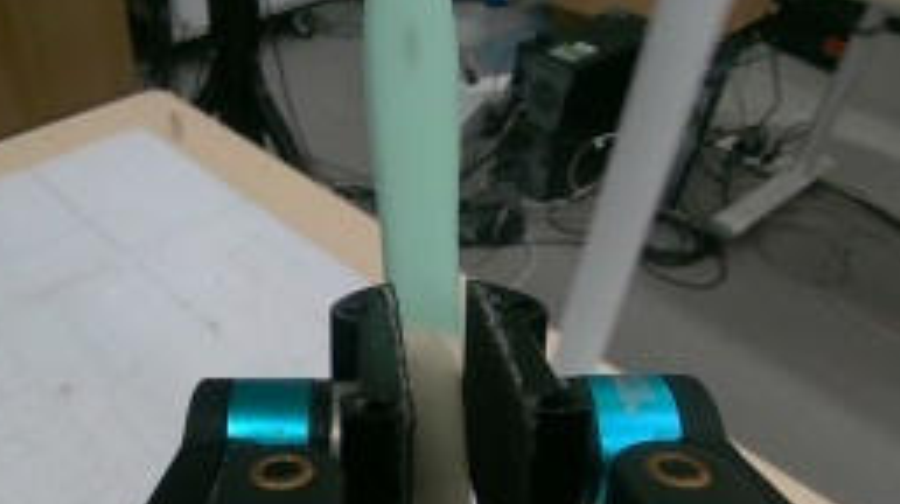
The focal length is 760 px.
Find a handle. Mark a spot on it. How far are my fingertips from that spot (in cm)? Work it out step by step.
Where the fingertips would meet: pixel (412, 365), depth ≈ 11.2 cm
Handle: pixel (411, 113), depth ≈ 14.0 cm
Ahead = object depth - fingertip depth = 14.0 - 11.2 = 2.8 cm
Right of the fingertips ≈ 0.2 cm
Down from the fingertips ≈ -4.5 cm
Distance = √(ahead² + right² + down²) = √(2.8² + 0.2² + (-4.5)²) = 5.3 cm
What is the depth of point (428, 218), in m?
0.133
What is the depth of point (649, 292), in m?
1.675
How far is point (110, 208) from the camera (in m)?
0.724
